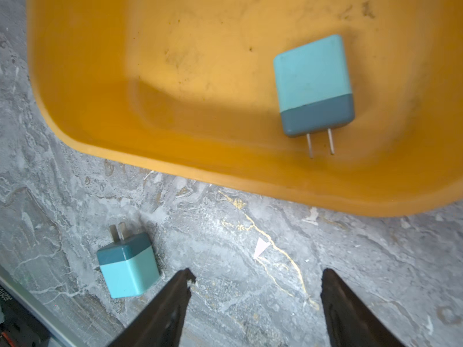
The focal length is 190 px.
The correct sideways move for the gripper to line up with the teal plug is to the left.
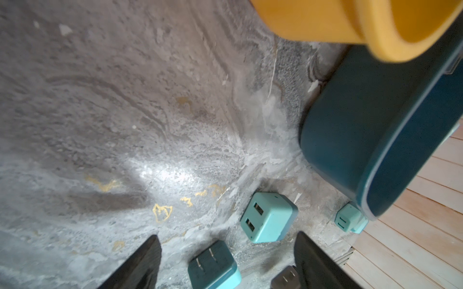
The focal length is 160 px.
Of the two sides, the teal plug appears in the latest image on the right.
